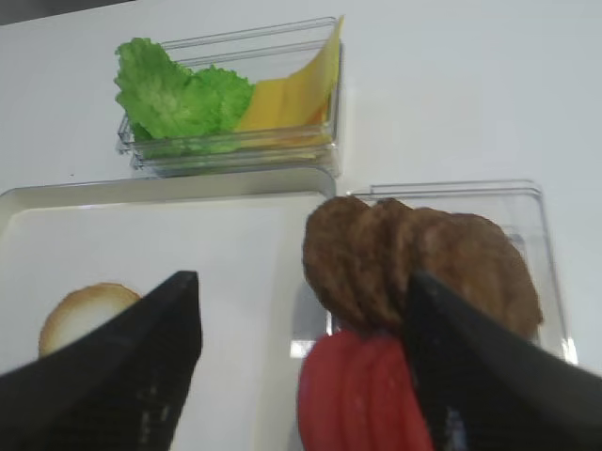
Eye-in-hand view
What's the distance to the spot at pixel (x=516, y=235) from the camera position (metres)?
0.334

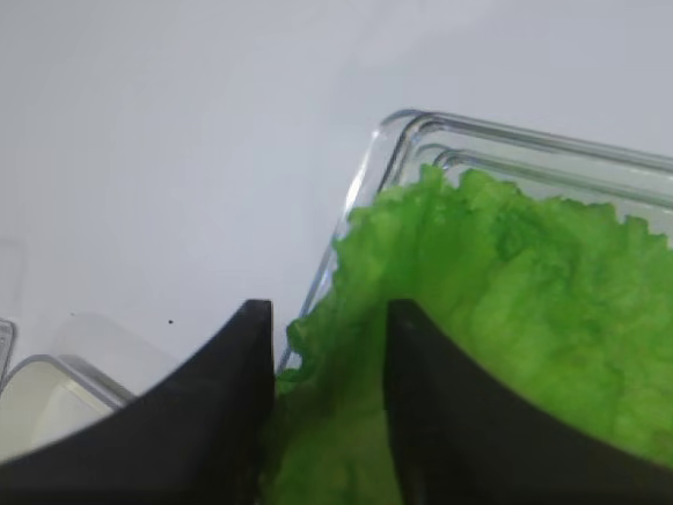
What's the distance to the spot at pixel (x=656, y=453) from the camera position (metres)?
0.139

